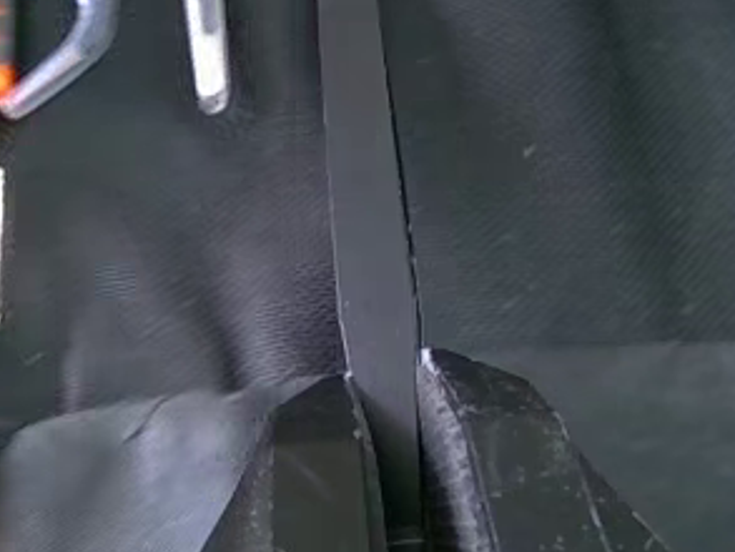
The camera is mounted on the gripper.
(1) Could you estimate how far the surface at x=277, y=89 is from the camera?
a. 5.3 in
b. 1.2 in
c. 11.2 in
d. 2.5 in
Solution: a
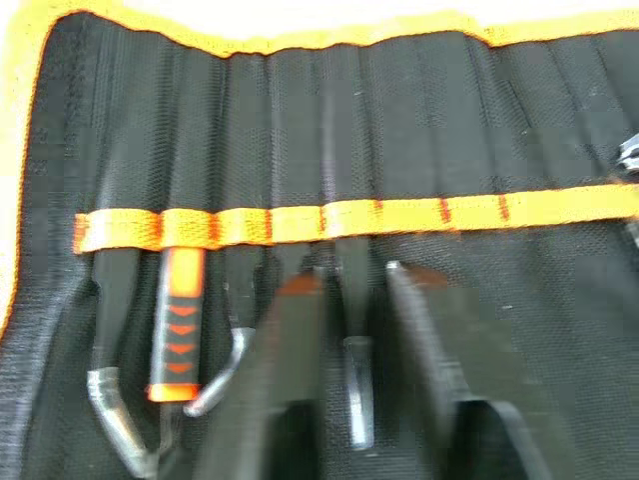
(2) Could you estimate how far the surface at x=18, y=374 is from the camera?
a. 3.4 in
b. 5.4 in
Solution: a
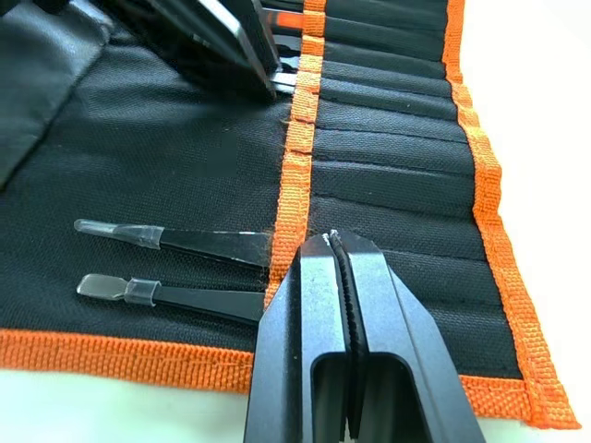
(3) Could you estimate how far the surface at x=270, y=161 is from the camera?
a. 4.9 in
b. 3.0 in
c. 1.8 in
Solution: a
